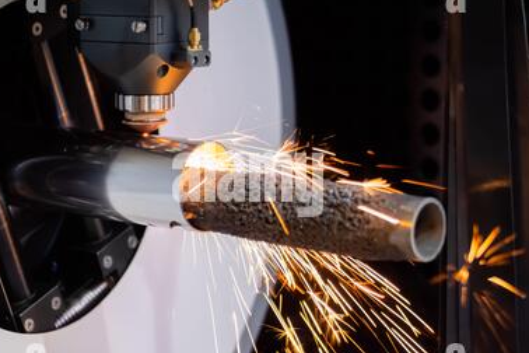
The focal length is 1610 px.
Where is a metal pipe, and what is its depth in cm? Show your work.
Position in the image: (174, 205)
Edge pixels: (14, 167), (442, 234)
Span in the image = sqrt((442 - 14)**2 + (234 - 167)**2) = 433 px
True span ~ 34.0 cm
Distance from the camera = focal length * true span / span in the image = 1610 * 34.0 / 433 = 126.4 cm
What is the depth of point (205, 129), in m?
1.64
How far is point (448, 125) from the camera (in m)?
1.52
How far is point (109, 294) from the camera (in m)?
1.53
